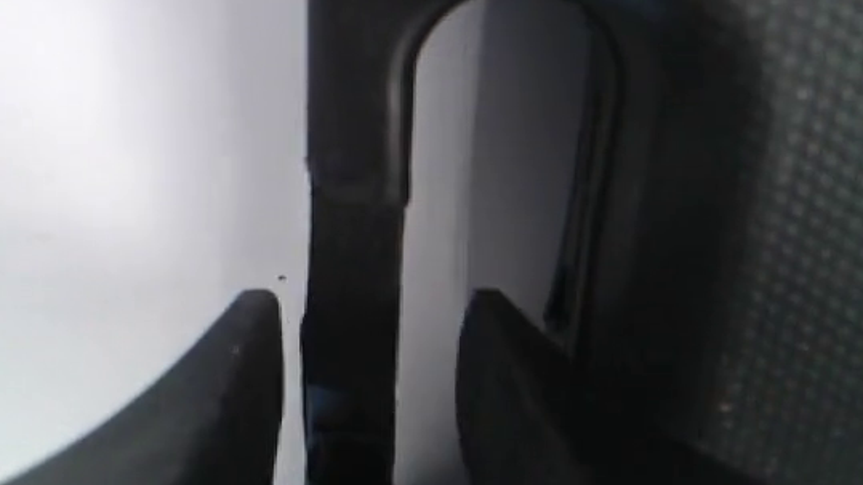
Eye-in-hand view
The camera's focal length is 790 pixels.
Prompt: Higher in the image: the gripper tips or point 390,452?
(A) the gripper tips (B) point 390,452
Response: (A)

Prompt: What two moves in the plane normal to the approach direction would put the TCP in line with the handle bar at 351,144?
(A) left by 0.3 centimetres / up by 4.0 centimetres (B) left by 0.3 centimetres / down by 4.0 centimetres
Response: (A)

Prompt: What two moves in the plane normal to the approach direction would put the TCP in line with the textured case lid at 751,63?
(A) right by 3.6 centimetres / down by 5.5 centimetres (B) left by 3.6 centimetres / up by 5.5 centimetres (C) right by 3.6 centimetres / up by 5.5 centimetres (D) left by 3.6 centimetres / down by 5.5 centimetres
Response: (C)

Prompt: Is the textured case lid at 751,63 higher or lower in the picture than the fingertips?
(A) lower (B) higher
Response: (B)

